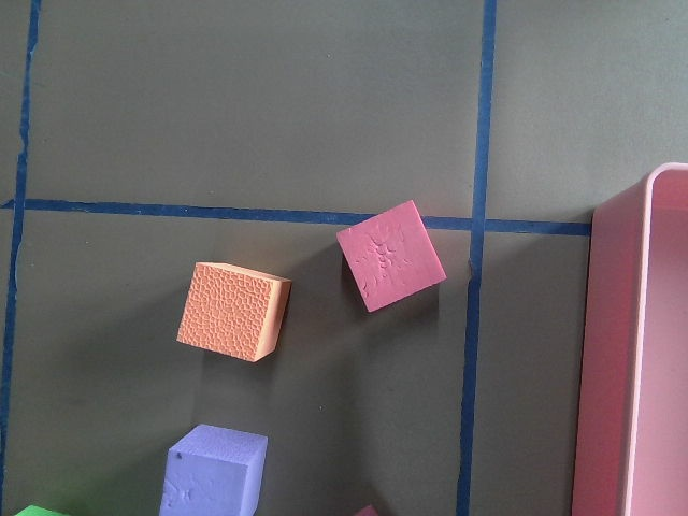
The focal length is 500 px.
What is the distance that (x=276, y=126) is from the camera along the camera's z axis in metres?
0.421

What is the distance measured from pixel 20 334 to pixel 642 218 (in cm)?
49.4

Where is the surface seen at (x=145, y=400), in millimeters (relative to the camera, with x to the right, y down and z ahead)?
(-171, 124, 426)

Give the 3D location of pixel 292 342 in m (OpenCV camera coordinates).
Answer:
(-0.044, 0.072, 0.415)

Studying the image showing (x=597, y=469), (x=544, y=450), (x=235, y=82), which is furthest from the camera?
(x=235, y=82)

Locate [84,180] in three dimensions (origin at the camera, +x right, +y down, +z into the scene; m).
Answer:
(-0.229, -0.067, 0.437)

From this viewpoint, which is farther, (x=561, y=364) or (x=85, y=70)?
(x=85, y=70)

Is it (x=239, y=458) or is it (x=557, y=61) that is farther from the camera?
(x=557, y=61)

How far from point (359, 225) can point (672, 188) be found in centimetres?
21.1

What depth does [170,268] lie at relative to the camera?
1.401 feet

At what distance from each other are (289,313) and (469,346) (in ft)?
0.489

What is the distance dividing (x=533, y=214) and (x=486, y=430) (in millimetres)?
177

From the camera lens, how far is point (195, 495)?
36.0 centimetres

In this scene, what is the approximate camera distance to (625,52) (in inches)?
15.52

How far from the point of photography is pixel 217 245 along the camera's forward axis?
42.4cm

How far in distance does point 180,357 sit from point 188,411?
0.046 metres

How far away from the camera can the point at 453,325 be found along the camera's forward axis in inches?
15.83

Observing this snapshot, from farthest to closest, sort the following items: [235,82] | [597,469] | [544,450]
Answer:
[235,82] > [544,450] > [597,469]

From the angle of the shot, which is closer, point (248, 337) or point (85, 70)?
point (248, 337)

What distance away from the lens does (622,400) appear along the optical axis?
0.999 feet

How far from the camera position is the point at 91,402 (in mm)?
431

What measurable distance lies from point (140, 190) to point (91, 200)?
45 millimetres

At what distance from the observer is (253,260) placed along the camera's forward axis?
420 millimetres
